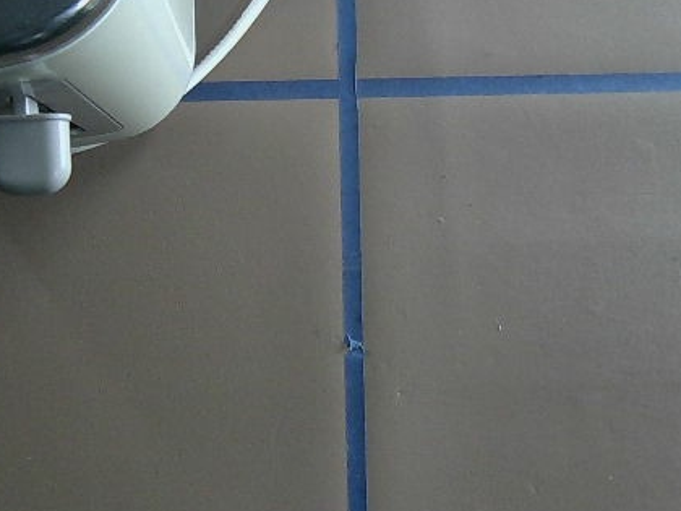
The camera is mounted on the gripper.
Q: Who's closer to the camera, the spot at pixel 206,30 or the spot at pixel 62,146?
A: the spot at pixel 62,146
Q: Depth estimate for the spot at pixel 638,224, please. I need it in centimeters.
A: roughly 40.8 centimeters
Q: Is the spot at pixel 391,422 more distant from the camera than 100 centimeters?
A: no
Q: Give the depth of the spot at pixel 563,451 relative to the camera. I need it in centimeters.
A: roughly 40.9 centimeters
Q: distance from camera to the spot at pixel 522,213, in centimeters?
A: roughly 40.3 centimeters
Q: the depth at the spot at pixel 578,352, in centimeters?
A: roughly 40.8 centimeters
